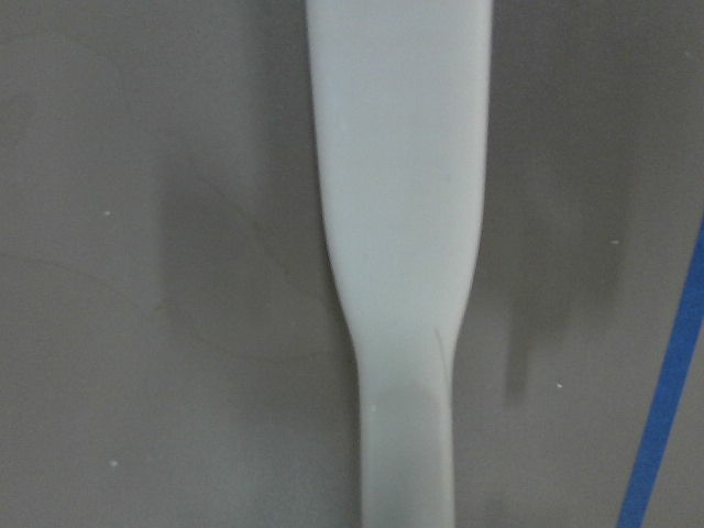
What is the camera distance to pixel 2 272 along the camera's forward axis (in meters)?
0.182

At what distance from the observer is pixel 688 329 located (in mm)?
181

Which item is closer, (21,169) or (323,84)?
(323,84)

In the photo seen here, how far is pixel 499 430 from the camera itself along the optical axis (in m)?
0.195

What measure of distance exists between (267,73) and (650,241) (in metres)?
0.139

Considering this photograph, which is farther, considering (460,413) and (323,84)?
(460,413)

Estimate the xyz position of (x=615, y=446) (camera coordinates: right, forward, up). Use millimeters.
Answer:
(101, 196, -71)

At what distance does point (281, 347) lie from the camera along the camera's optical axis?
188 mm

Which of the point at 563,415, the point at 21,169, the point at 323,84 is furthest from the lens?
the point at 563,415

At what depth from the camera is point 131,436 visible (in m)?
0.200

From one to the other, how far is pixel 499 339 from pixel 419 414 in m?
0.042

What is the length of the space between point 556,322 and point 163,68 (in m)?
0.158

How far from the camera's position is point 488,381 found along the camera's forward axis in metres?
0.189

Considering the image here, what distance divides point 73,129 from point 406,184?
0.363 ft

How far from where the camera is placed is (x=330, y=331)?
0.609 ft

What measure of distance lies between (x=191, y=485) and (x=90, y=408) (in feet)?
0.166

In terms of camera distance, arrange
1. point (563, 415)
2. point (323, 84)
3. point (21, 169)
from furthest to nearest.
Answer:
point (563, 415) > point (21, 169) > point (323, 84)

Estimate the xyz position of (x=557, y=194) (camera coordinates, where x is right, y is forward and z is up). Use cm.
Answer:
(6.7, 16.8, 2.3)

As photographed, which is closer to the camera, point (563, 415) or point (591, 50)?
point (591, 50)

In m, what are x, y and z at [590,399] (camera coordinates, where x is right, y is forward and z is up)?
(0.089, 0.191, -0.052)

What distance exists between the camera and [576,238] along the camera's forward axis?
17.3cm

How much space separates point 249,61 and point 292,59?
1.3cm

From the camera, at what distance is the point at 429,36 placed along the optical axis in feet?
0.459
